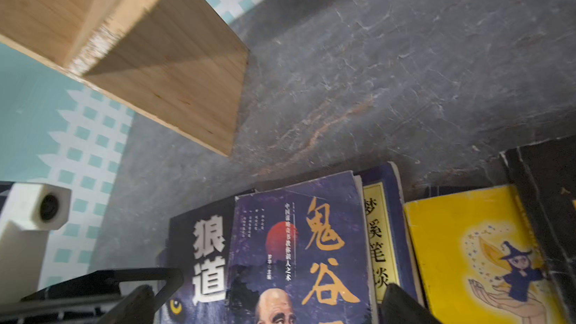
Straight-line range from the fingertips to the robed-man book @ (302, 256): 132 millimetres.
Between the wolf-eye book @ (203, 256) and the navy book @ (380, 236), the end effector is closest to the navy book.
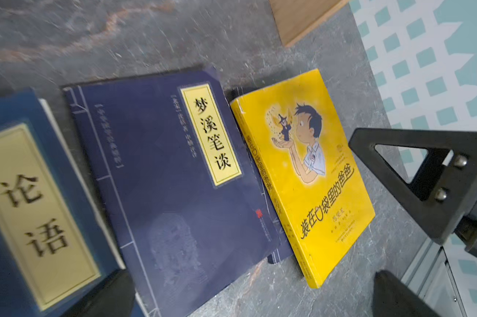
Straight-line range from the fingertips to the yellow book: 202 millimetres.
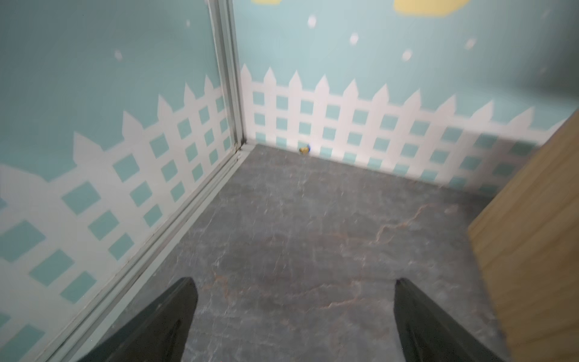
Straight-line range from the fingertips to the small yellow scrap @ (305, 149): 430 millimetres.
